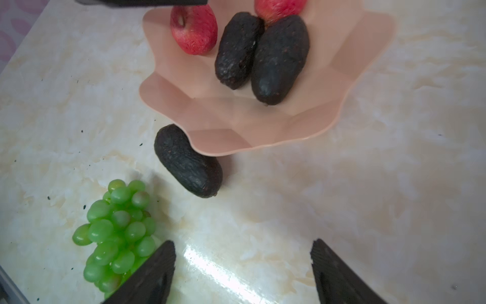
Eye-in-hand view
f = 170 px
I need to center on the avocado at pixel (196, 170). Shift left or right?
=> Left
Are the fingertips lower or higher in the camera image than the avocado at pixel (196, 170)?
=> Lower
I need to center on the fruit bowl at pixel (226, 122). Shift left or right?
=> Left
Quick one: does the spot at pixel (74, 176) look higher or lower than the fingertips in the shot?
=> Higher
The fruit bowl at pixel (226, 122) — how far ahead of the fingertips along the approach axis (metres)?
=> 0.130 metres
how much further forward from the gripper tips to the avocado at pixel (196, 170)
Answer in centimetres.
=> 8.2 centimetres
